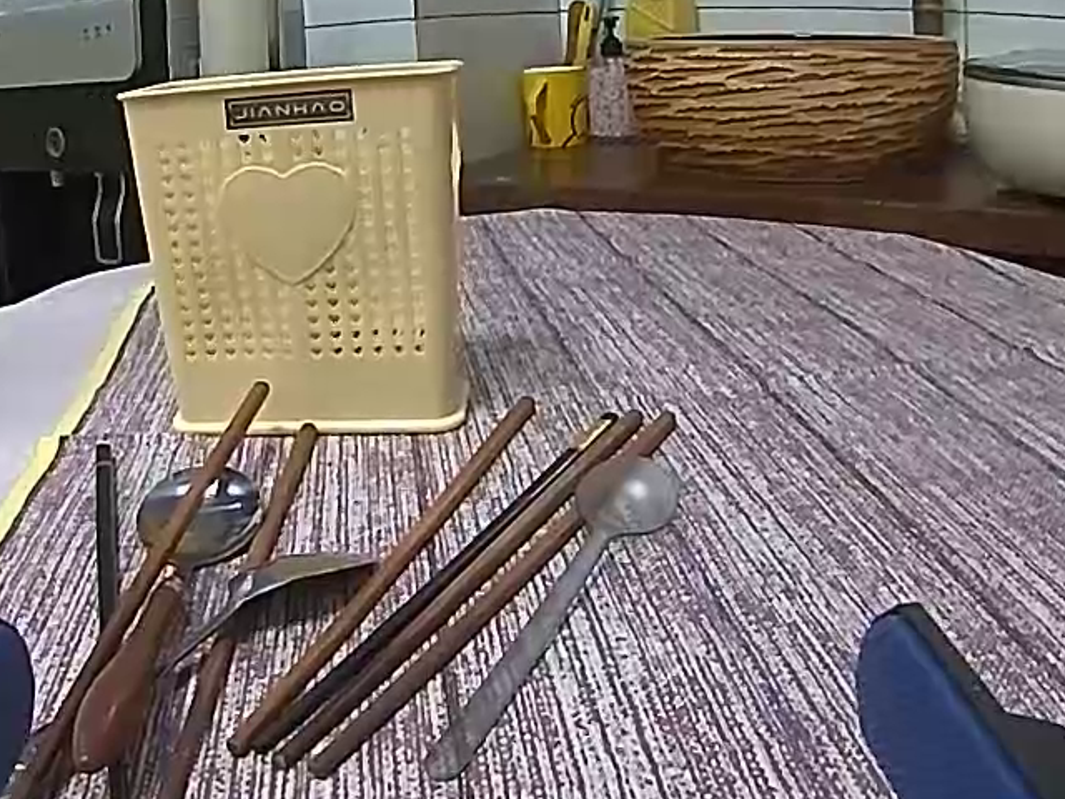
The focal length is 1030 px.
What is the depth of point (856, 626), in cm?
27.6
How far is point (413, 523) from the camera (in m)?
0.35
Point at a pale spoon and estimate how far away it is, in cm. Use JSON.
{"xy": [573, 588], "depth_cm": 31.1}
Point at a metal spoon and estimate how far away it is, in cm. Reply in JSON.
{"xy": [198, 503], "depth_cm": 34.4}
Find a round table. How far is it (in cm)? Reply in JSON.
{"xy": [856, 448], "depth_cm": 39.1}
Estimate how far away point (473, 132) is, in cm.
126.8
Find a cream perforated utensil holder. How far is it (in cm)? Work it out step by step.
Pixel: (298, 255)
Endpoints: (148, 256), (459, 247)
Apparent span = sqrt((459 - 148)^2 + (256 - 247)^2) = 311 px
True span ≈ 13.3 cm
Depth = focal length * true span / apparent span = 1030 * 13.3 / 311 = 44.0 cm
